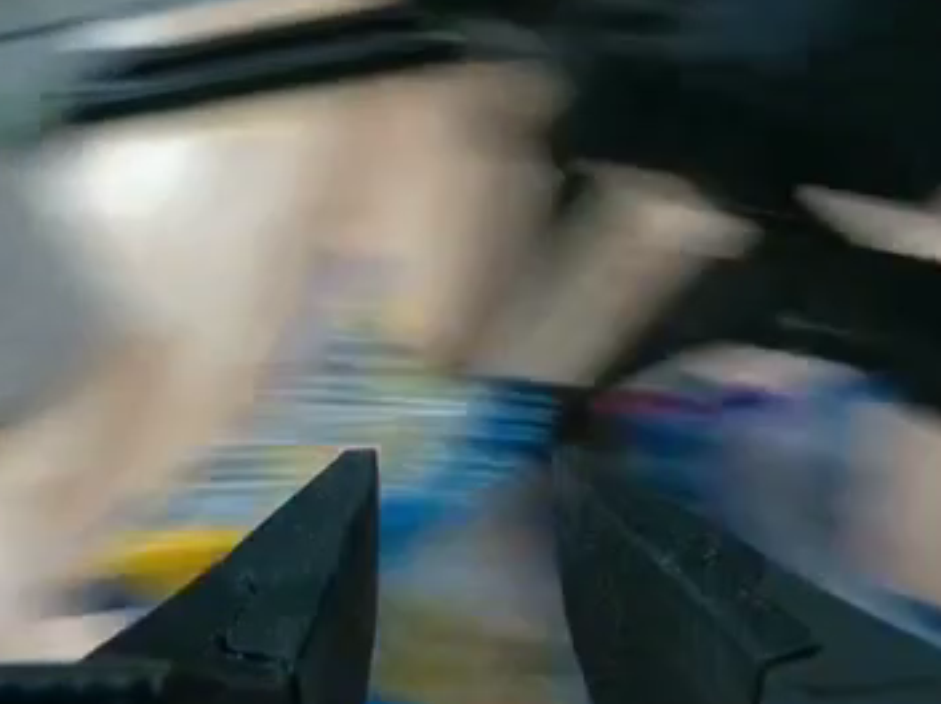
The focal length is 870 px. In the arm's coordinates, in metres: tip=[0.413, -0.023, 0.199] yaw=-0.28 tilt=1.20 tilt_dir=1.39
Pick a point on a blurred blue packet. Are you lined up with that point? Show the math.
Blurred blue packet: pixel (358, 425)
Where the gripper would land if lowered straight down: below the image
Offset right in the image ≈ -0.073 m
Offset up in the image ≈ 0.195 m
Image right, in the arm's axes = (cos(yaw), sin(yaw)) = (cos(-0.28), sin(-0.28)) = (0.961, -0.276)
Image up, in the arm's axes = (-sin(yaw), cos(yaw)) = (0.276, 0.961)
Move = offset right × image right + offset up × image up = -0.073 × (0.961, -0.276) + 0.195 × (0.276, 0.961) = (-0.016, 0.208) m
Goal = tip + move = (0.413, -0.023) + (-0.016, 0.208) = (0.397, 0.185) m
Length of the move = √((-0.016)² + 0.208²) = 0.209 m
Lined up (within 0.02 m)? 0.209 ≥ 0.02, so no
